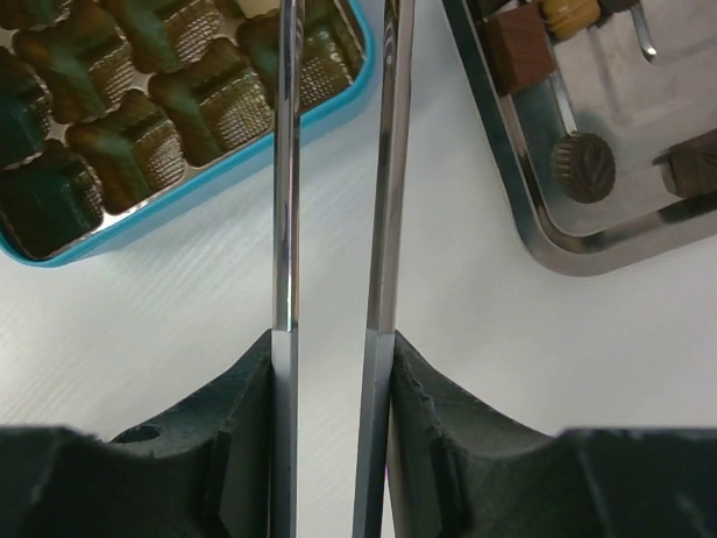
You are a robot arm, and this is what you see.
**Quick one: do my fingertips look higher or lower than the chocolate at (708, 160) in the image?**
lower

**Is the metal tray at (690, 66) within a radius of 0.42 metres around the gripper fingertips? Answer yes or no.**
yes

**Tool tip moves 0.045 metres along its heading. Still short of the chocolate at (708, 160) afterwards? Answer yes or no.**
yes

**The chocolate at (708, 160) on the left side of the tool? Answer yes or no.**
no

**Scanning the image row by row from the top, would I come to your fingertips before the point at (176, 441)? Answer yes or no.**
yes

